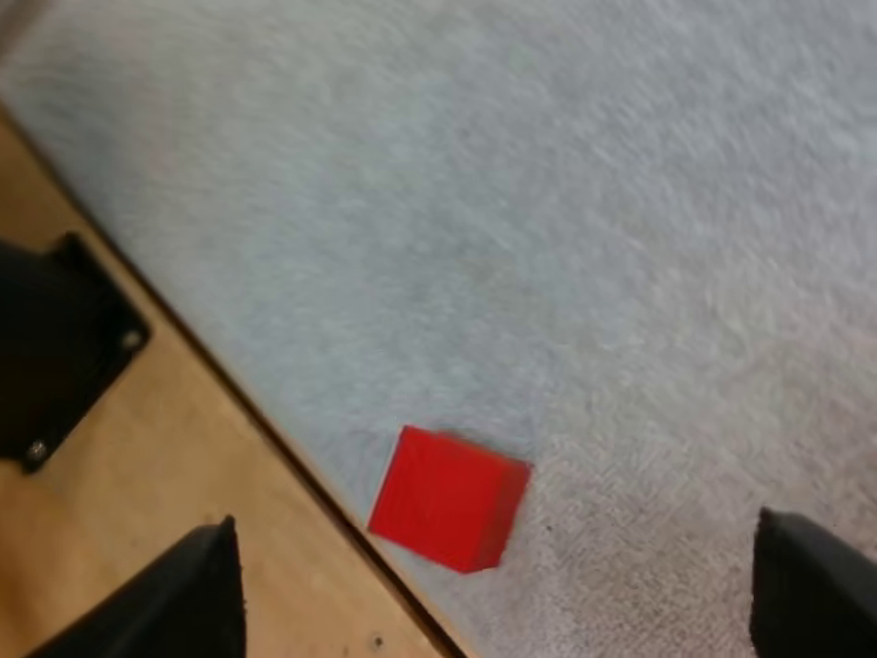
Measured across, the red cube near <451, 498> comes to 0.051 meters.
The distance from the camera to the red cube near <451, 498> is 0.287 meters.
